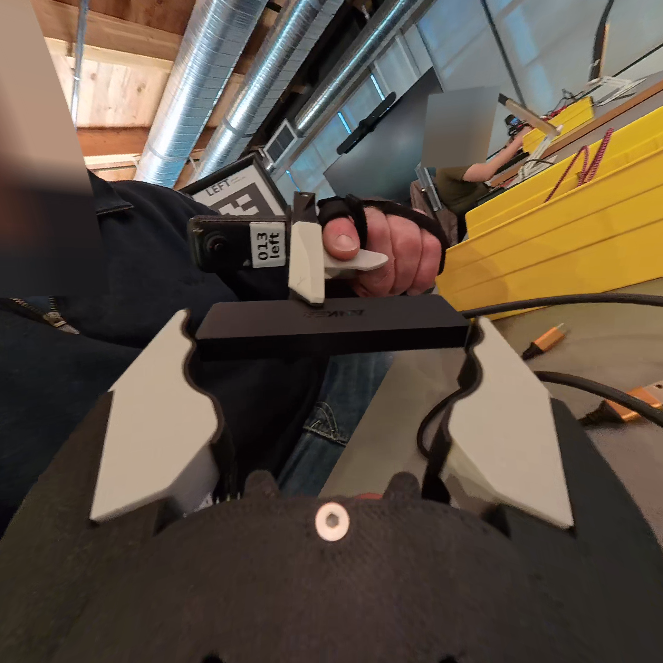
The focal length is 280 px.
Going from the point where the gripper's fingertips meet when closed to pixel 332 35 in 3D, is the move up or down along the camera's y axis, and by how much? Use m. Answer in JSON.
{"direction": "up", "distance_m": 3.938}

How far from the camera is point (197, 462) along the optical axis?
0.208 ft

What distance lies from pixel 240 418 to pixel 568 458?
282 millimetres

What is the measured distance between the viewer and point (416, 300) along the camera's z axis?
133 millimetres

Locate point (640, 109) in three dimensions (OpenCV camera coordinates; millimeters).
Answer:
(1145, -823, 1031)

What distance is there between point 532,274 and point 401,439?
8.06 inches

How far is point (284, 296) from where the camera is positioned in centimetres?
43.6

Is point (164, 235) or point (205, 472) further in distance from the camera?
point (164, 235)

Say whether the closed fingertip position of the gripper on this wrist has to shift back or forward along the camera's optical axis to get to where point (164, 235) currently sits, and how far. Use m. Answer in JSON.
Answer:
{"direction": "forward", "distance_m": 0.206}

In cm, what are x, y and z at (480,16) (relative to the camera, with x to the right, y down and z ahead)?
(186.8, -394.6, 348.8)

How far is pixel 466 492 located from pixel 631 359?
20.5 centimetres

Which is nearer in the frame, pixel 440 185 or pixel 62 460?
pixel 62 460

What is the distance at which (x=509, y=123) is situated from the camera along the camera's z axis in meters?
1.51

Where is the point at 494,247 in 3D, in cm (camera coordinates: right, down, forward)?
(16.0, -8.3, 27.3)

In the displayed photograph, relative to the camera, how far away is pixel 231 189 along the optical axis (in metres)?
0.80

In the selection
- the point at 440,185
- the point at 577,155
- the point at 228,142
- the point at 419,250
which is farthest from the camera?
the point at 228,142

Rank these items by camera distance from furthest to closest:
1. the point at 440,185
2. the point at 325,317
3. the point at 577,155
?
the point at 440,185 > the point at 577,155 > the point at 325,317

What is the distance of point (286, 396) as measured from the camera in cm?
34.5

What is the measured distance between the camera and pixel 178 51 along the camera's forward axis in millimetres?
2699

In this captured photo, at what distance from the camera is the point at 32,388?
9.06 inches

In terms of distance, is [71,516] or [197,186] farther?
[197,186]

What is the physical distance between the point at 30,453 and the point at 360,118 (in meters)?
5.62

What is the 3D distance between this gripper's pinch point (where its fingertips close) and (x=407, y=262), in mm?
77

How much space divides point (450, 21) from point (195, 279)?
5425 millimetres

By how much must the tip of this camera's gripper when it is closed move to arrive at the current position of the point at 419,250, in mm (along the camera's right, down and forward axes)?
(62, -42, 44)

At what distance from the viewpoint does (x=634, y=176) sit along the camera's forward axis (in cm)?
20.3

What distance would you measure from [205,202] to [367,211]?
0.75m
